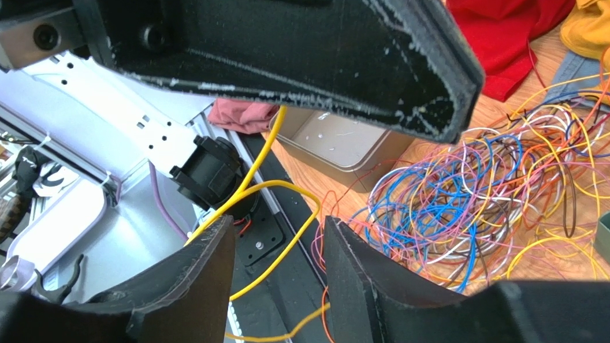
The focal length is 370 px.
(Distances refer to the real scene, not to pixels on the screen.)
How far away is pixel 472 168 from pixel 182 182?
32.3 cm

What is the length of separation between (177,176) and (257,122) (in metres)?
0.242

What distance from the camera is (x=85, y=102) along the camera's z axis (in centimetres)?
38.7

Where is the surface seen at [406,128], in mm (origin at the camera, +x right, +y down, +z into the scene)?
(21, -9, 79)

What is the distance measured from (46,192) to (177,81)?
103.9cm

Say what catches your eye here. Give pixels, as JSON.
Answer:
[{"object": "yellow cable", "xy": [278, 183]}]

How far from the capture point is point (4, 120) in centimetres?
60.7

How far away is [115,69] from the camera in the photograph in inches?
3.46

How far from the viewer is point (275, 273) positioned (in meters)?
0.481

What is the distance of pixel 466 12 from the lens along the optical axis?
50.3 cm

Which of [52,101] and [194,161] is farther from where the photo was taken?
[52,101]

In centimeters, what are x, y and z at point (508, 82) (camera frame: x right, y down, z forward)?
(24.6, -10.7, 47.1)

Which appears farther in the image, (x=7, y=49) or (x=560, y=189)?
(x=560, y=189)

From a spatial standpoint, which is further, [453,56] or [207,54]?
[207,54]

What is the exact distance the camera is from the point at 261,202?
0.553 meters

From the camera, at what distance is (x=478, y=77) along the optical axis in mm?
74

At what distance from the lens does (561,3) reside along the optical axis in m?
0.475

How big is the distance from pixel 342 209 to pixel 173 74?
0.421m
